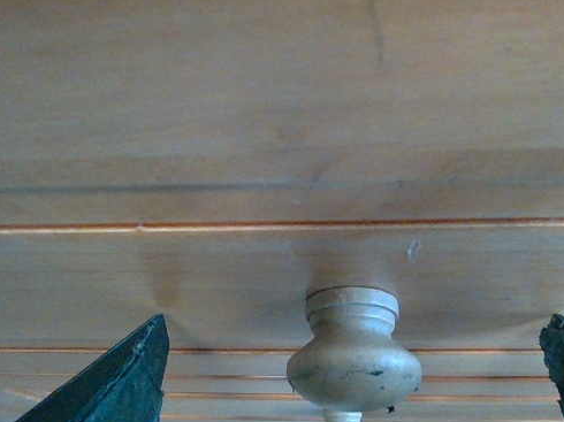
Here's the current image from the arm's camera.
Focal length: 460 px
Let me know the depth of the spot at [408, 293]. 8.6 cm
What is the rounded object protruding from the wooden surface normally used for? It is normally gripped by hand to pull open a drawer or door.
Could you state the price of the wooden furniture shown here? The price cannot be determined from the photograph.
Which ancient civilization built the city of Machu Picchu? Machu Picchu was built by the Inca civilization.
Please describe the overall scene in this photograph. The photograph shows a close view of a pale wooden surface with visible grain and several horizontal grooves or edges. A rounded knob with worn marks protrudes near the lower part of the view. Dark gripper fingers are partly visible at the lower left and at the right edge.
